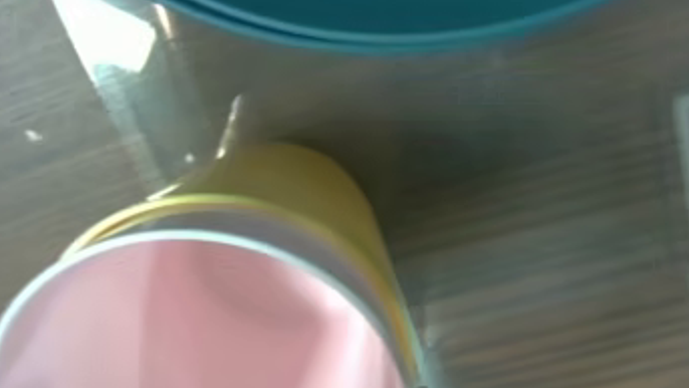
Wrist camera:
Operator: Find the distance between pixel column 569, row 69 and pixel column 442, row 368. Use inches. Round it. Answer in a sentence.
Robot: The distance separating pixel column 569, row 69 and pixel column 442, row 368 is roughly 5 in.
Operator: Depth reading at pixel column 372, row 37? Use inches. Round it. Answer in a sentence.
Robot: From the viewpoint of this photo, pixel column 372, row 37 is 6 in away.
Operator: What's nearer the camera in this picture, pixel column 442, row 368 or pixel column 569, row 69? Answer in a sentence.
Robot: Looking at pixel column 442, row 368 and pixel column 569, row 69, what sits nearer the lens is pixel column 569, row 69.
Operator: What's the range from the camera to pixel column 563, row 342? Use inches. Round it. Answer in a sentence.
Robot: Pixel column 563, row 342 appears at a camera distance of 9 in.
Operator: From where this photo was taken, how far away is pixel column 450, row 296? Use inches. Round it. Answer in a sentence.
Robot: Measured from the camera, pixel column 450, row 296 is 9 in away.
